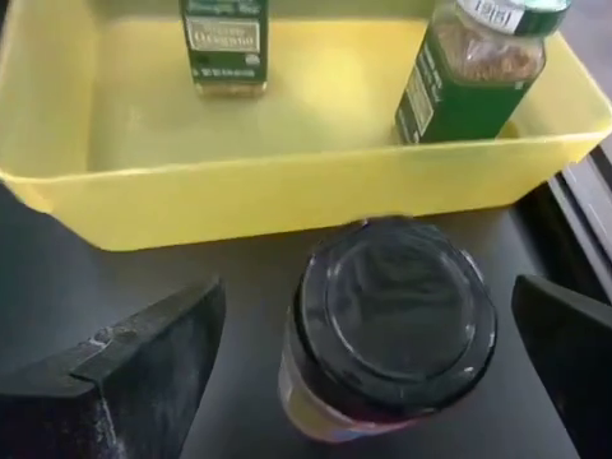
the dark glossy cap @ column 394, row 311 span across: 1.6 in
camera proximity the green-capped jar @ column 482, row 55 vs the dark glossy cap @ column 394, row 311: the dark glossy cap
